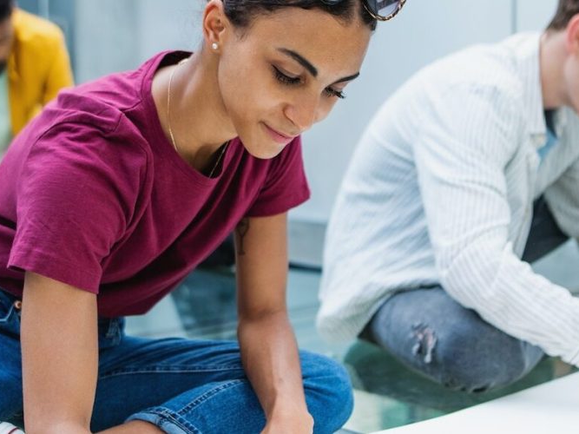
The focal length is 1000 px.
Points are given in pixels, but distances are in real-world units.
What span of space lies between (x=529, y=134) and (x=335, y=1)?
751 mm

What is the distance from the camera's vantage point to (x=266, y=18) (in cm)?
101

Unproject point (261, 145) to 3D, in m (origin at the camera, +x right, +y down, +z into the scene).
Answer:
(-0.03, -0.08, 1.08)

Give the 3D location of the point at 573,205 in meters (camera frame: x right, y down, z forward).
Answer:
(0.56, -0.02, 1.94)

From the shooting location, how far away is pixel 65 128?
1071mm

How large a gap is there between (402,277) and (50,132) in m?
0.80

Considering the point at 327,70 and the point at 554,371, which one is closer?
the point at 327,70

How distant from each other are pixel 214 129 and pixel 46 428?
0.37 metres

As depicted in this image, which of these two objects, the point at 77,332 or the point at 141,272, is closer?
the point at 77,332

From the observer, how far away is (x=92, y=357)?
1.03 m

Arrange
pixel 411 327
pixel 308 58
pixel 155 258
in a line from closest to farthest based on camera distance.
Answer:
pixel 308 58
pixel 155 258
pixel 411 327

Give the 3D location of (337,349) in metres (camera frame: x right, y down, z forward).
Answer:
(0.10, 0.28, 2.13)

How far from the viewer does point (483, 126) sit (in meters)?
1.55

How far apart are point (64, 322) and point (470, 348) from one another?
76cm

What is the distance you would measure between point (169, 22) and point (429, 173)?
1.58 meters

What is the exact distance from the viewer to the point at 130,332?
7.87 ft

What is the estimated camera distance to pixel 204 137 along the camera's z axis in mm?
1139

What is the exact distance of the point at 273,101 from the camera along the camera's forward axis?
1.04 meters

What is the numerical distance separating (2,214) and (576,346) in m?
0.79

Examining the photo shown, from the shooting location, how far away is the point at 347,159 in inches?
113

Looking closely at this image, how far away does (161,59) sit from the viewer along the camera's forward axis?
1.20m

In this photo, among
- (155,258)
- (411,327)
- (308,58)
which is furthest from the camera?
(411,327)

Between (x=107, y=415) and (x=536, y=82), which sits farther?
(x=536, y=82)
